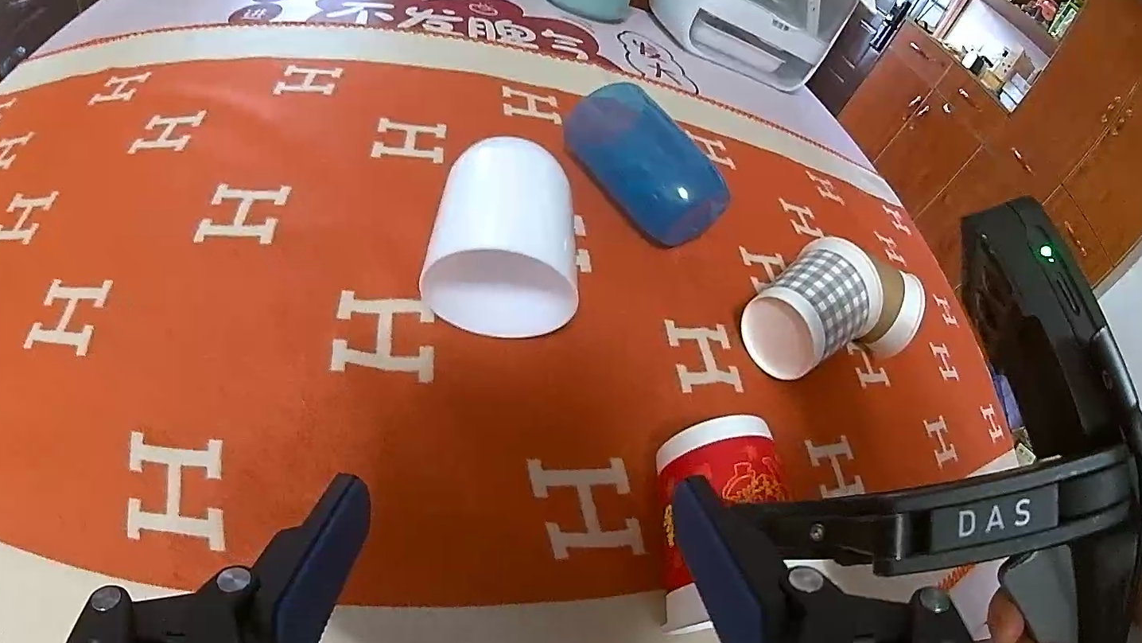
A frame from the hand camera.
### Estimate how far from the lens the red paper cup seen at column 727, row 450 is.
18.0 centimeters.

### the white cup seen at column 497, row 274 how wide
6.6 centimeters.

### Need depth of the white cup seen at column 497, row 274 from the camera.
20.7 centimeters.

